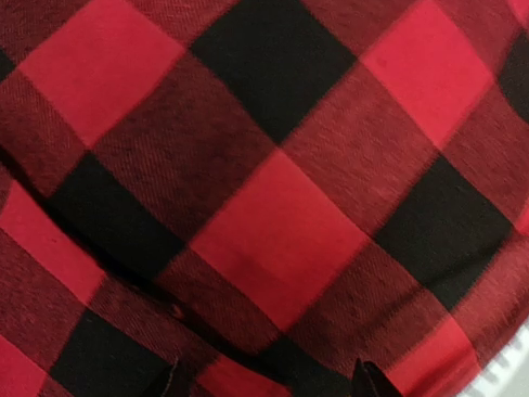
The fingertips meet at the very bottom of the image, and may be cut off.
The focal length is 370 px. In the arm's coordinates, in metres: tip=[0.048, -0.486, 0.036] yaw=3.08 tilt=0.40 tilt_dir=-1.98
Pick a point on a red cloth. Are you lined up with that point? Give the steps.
Red cloth: pixel (263, 156)
Spot straight below the gripper: (264, 360)
Error right in the picture ≈ 0.001 m
Error up in the picture ≈ 0.063 m
Picture right, in the arm's axes = (cos(yaw), sin(yaw)) = (cos(3.08), sin(3.08)) = (-0.998, 0.062)
Picture up, in the arm's axes = (-sin(yaw), cos(yaw)) = (-0.062, -0.998)
Move = error right · picture right + error up · picture up = 0.001 · (-0.998, 0.062) + 0.063 · (-0.062, -0.998) = (-0.005, -0.063) m
Goal = tip + move = (0.048, -0.486) + (-0.005, -0.063) = (0.043, -0.549) m
Length of the move = √((-0.005)² + (-0.063)²) = 0.063 m
Lined up (within 0.02 m)? 0.063 ≥ 0.02, so no
